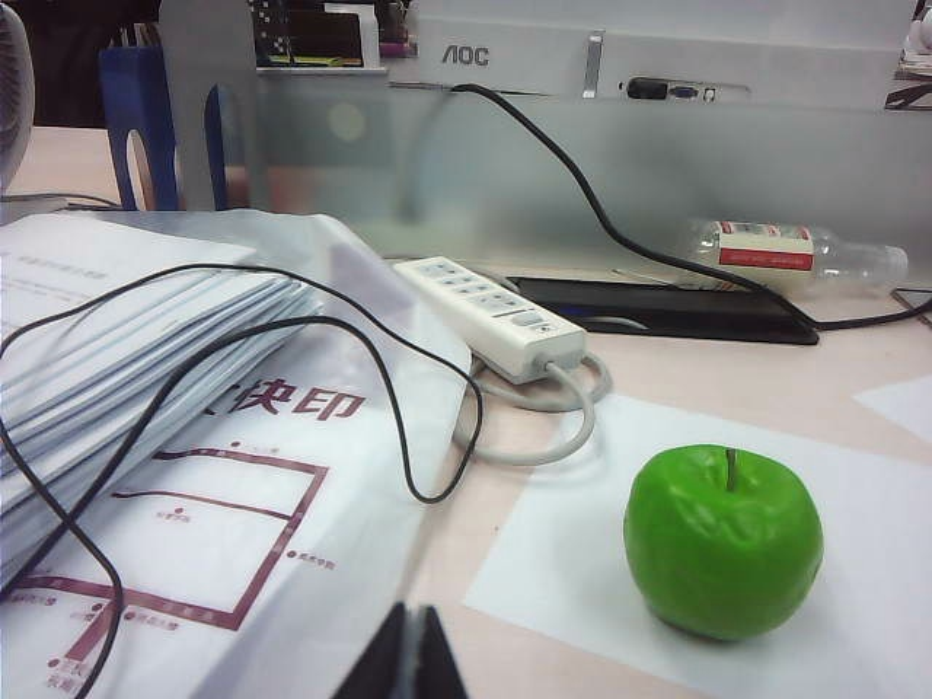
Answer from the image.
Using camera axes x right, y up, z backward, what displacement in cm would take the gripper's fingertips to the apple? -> (10.2, -3.0, -15.8)
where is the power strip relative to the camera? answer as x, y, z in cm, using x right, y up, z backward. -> (2.5, 1.0, -44.2)
